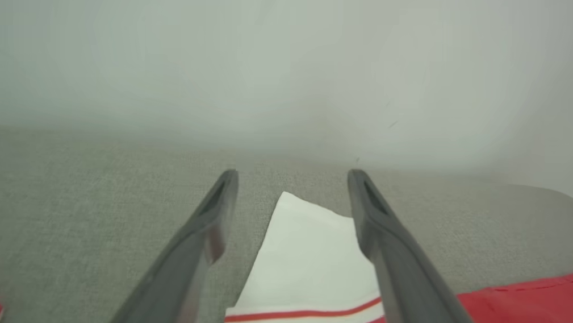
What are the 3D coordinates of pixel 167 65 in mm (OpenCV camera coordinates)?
(-148, -120, 342)

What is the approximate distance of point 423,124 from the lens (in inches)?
18.74

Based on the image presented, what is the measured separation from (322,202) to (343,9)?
236 millimetres

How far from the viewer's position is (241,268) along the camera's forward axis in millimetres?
191

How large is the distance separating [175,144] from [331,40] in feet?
0.881

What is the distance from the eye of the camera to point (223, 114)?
40.0 cm

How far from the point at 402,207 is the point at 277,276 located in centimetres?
16.8

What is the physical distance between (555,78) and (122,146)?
661 millimetres

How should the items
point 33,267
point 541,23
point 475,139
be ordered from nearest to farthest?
point 33,267 < point 541,23 < point 475,139

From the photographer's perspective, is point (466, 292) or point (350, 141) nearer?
point (466, 292)

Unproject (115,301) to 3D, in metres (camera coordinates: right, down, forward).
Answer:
(-0.095, 0.077, 0.156)

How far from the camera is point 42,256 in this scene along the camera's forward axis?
0.162m

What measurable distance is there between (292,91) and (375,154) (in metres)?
0.208

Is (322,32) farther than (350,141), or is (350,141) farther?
(350,141)

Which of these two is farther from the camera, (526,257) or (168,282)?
(526,257)

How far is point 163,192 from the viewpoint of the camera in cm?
22.5

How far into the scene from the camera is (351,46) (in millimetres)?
363

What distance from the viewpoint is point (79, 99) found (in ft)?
1.156

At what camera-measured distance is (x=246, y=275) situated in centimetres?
18.8

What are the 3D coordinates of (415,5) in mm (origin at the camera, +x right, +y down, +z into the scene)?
(164, -198, 340)

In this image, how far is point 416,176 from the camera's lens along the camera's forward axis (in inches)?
14.45

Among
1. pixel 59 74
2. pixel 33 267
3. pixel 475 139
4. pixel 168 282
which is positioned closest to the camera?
pixel 168 282
